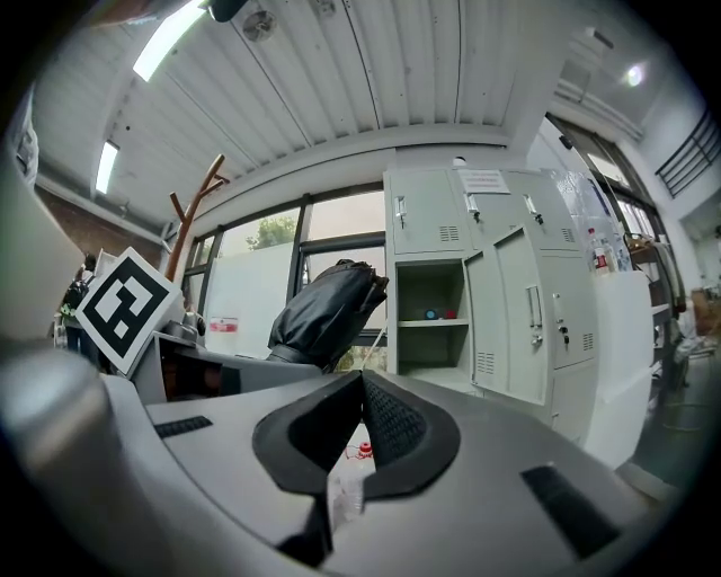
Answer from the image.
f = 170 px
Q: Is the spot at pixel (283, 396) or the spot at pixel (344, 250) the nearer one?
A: The spot at pixel (283, 396) is in front.
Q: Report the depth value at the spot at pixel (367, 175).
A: 1.6 meters or so.
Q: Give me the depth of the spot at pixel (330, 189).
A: Looks like 1.8 meters.
